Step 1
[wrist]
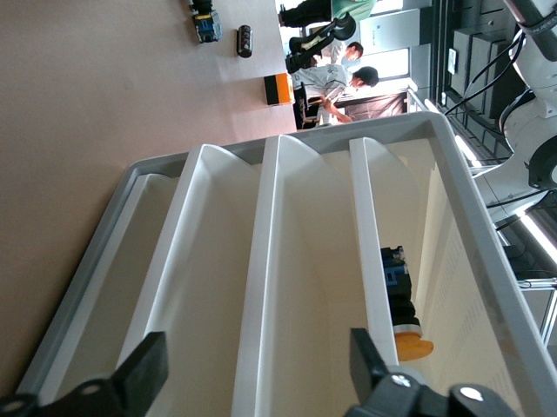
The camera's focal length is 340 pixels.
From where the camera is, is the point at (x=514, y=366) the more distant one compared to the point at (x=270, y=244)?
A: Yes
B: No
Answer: B
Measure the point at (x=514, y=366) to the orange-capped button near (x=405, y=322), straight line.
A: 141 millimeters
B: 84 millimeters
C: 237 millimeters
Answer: B
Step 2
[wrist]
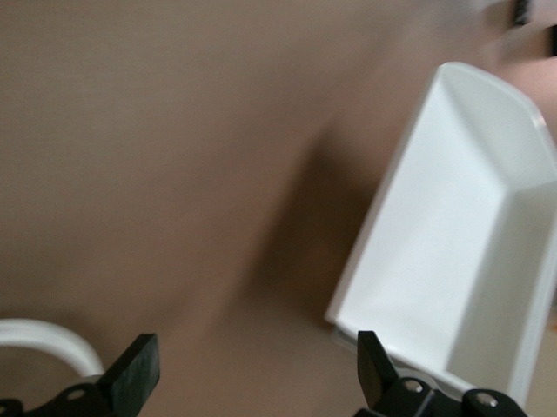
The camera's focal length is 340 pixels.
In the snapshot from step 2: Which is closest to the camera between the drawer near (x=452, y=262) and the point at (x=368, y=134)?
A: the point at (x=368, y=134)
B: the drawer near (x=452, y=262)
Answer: B
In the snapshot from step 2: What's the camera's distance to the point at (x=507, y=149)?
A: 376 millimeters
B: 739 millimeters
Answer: A
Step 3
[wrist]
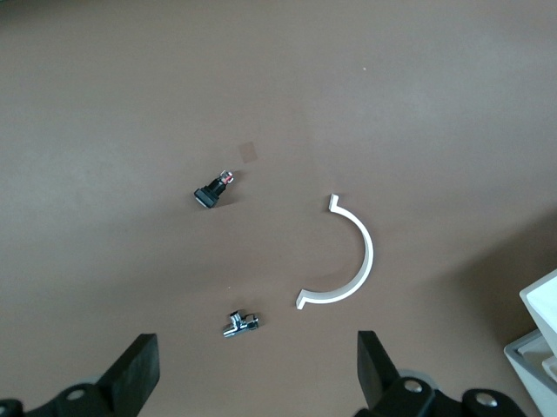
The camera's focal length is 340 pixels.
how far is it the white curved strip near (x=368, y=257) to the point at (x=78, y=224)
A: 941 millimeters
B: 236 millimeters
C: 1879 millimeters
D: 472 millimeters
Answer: D
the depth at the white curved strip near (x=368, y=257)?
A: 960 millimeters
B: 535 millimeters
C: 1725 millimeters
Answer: B
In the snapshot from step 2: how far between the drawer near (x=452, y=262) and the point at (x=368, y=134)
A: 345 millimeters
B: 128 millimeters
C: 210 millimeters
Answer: C
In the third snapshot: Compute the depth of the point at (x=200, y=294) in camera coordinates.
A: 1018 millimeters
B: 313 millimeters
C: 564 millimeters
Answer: C
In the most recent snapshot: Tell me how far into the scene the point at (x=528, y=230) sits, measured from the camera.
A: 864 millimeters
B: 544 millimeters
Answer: B
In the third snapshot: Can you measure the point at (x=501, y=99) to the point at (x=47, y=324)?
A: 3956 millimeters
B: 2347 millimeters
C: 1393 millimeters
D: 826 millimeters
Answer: D
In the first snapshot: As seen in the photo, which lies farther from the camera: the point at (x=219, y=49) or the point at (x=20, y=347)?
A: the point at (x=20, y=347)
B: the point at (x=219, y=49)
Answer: B
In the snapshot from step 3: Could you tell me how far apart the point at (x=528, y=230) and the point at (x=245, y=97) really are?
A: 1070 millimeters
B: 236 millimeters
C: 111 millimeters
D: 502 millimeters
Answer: D
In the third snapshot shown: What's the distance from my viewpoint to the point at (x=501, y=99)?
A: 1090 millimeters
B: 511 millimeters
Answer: B
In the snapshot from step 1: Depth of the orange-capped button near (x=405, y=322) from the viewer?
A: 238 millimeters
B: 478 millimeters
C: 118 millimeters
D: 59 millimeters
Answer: A
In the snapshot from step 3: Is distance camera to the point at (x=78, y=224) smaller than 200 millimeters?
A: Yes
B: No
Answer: B
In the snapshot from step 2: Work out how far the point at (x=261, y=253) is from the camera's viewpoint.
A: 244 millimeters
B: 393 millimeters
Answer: B
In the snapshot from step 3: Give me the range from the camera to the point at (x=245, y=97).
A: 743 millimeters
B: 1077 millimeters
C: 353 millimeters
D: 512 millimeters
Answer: D
